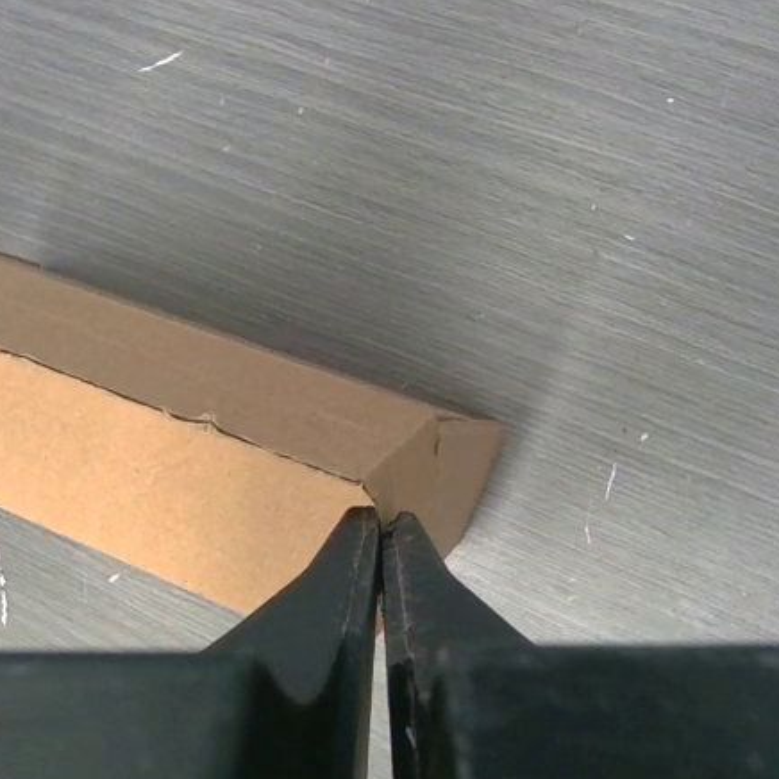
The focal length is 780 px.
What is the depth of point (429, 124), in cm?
37.1
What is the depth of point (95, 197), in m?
0.409
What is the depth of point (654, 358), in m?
0.349
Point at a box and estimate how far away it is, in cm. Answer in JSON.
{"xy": [158, 438], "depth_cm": 18.9}
